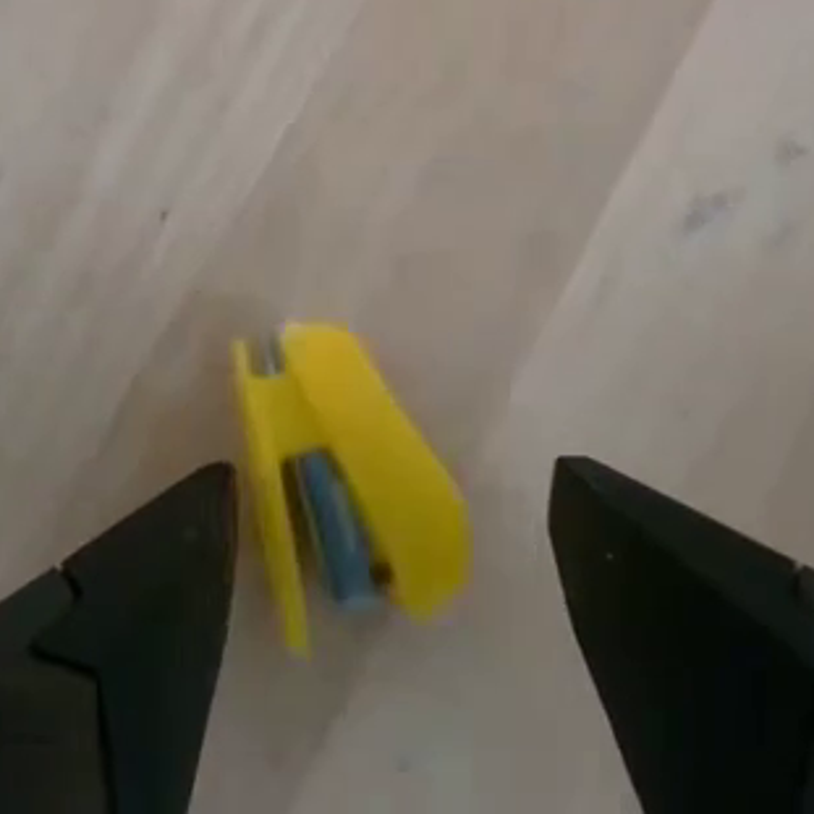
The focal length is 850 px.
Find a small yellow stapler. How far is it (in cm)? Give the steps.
Location: (349, 482)
Edges: (309, 325), (381, 598)
Size in pixels = sqrt((381 - 309)^2 + (598 - 325)^2) = 282 px
True size: about 3.8 cm
Depth = focal length * true size / size in pixels = 850 * 3.8 / 282 = 11.5 cm
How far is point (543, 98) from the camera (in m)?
0.125
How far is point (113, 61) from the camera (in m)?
0.111
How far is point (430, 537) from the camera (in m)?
0.109
